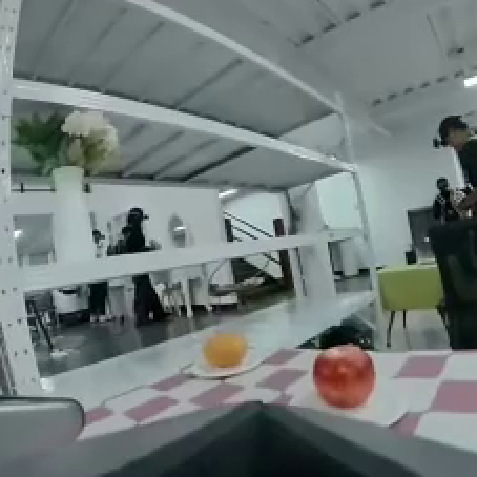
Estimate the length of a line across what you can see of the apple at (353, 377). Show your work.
Real size: about 7.5 cm
Edges: (314, 377), (375, 377)
Size in pixels = 375 - 314 = 61 px
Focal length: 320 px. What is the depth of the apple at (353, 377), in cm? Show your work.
Depth = focal length * real size / size in pixels = 320 * 7.5 / 61 = 39.3 cm
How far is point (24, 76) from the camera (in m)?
0.978
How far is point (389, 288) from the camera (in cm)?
242.8
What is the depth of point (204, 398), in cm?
48.6
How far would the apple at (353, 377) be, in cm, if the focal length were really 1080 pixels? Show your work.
Depth = focal length * real size / size in pixels = 1080 * 7.5 / 61 = 132.8 cm
